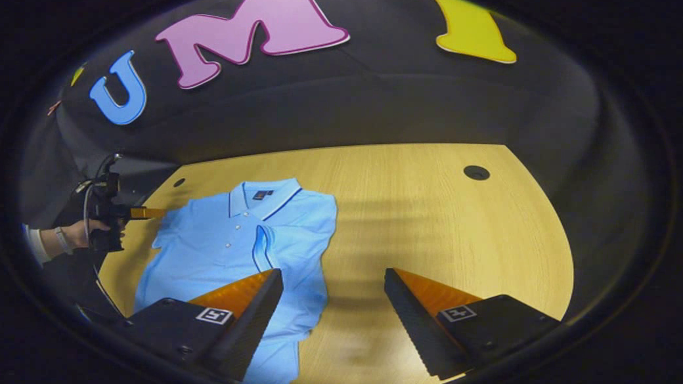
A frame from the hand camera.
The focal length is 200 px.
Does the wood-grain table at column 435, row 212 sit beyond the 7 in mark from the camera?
Yes.

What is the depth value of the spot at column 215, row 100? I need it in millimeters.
About 355 mm.

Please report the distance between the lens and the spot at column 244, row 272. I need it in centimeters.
About 25.7 cm.

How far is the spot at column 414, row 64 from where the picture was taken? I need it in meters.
About 0.278 m.

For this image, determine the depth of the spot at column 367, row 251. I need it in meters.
About 0.282 m.

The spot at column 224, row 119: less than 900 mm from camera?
Yes.

